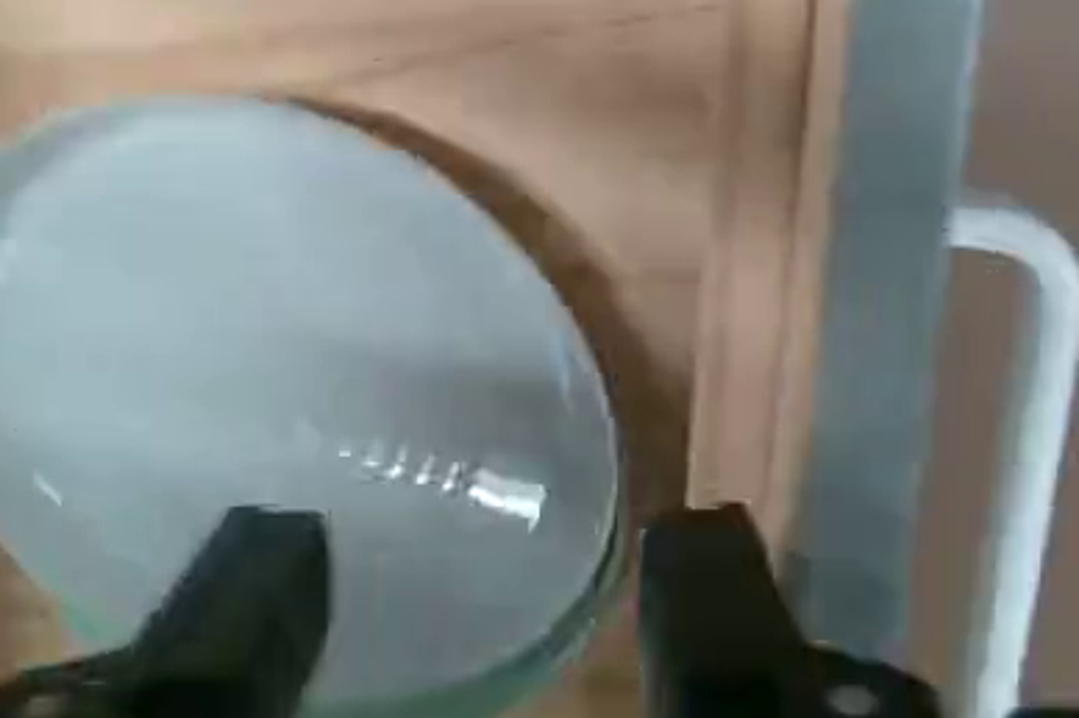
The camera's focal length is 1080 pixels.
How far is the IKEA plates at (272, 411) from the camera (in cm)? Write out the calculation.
Physical size ≈ 18.9 cm
Edges: (45, 123), (505, 706)
Size in the image = √((505 − 45)² + (706 − 123)²) = 743 px
Depth = focal length × physical size ÷ size in the image = 1080 × 18.9 ÷ 743 = 27.5 cm
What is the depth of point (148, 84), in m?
0.284
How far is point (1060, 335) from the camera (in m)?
0.185
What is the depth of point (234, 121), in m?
0.258
